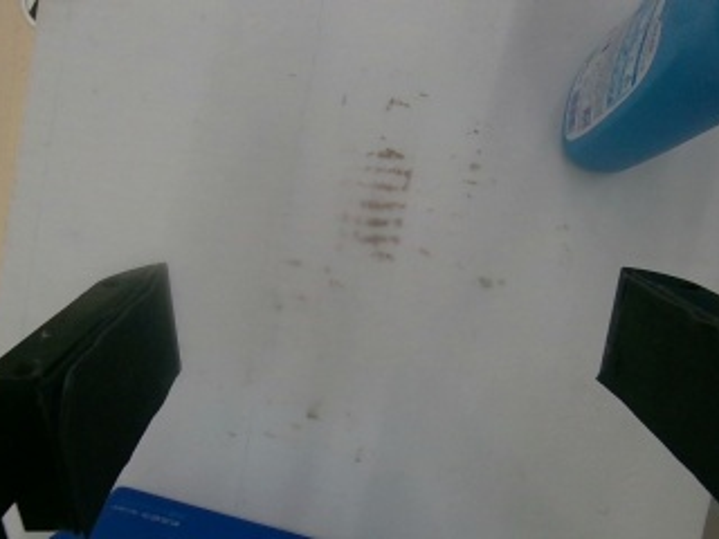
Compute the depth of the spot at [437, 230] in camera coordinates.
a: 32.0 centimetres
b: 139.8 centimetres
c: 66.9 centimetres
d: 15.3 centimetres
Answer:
a
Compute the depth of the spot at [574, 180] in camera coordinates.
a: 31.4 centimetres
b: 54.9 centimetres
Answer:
a
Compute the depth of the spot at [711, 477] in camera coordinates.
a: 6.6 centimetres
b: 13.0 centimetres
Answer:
a
